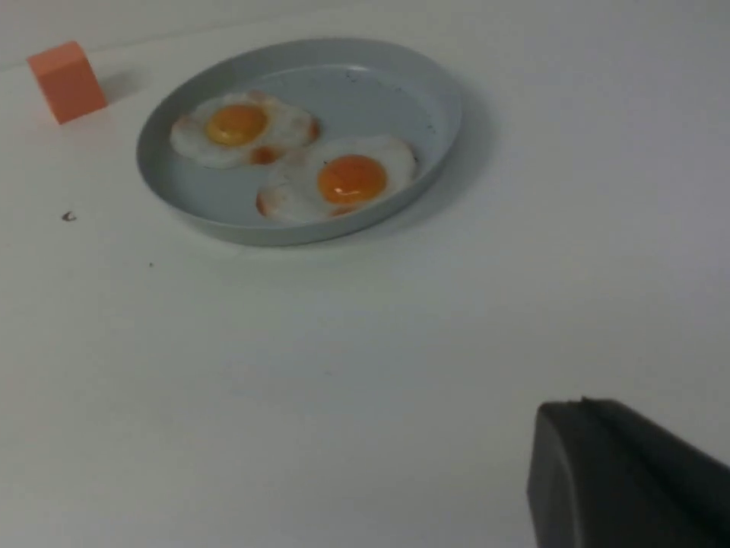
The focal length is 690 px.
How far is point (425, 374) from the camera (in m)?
0.28
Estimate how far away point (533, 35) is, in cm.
45.9
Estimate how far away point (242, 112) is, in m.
0.42
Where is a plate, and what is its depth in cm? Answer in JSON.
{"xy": [372, 88], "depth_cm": 43.4}
